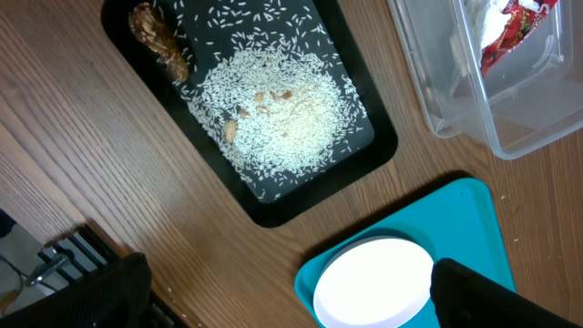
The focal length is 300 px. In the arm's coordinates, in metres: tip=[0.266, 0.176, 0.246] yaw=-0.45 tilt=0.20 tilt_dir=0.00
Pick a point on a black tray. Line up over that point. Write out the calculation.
Black tray: at (271, 214)
Spot straight below the gripper: (252, 114)
Offset right in the picture: about 0.019 m
Offset up in the picture: about -0.122 m
Picture right, in the arm's axes = (cos(yaw), sin(yaw)) = (cos(-0.45), sin(-0.45)) = (0.900, -0.435)
Picture up, in the arm's axes = (-sin(yaw), cos(yaw)) = (0.435, 0.900)
Move = offset right * picture right + offset up * picture up = 0.019 * (0.900, -0.435) + (-0.122) * (0.435, 0.900) = (-0.036, -0.118) m
New position = tip + move = (0.266, 0.176) + (-0.036, -0.118) = (0.230, 0.058) m
Length of the move = sqrt((-0.036)^2 + (-0.118)^2) = 0.123 m
Lined up before the move (within 0.02 m)? 0.123 >= 0.02, so no
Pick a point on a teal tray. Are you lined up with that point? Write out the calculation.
Teal tray: at (448, 221)
Spot straight below the gripper: (252, 114)
Offset right in the picture: about 0.280 m
Offset up in the picture: about -0.165 m
Picture right, in the arm's axes = (cos(yaw), sin(yaw)) = (cos(-0.45), sin(-0.45)) = (0.900, -0.435)
Picture up, in the arm's axes = (-sin(yaw), cos(yaw)) = (0.435, 0.900)
Move = offset right * picture right + offset up * picture up = 0.280 * (0.900, -0.435) + (-0.165) * (0.435, 0.900) = (0.180, -0.270) m
New position = tip + move = (0.266, 0.176) + (0.180, -0.270) = (0.446, -0.094) m
Length of the move = sqrt(0.180^2 + (-0.270)^2) = 0.324 m
Lined up (within 0.02 m)? 0.324 >= 0.02, so no
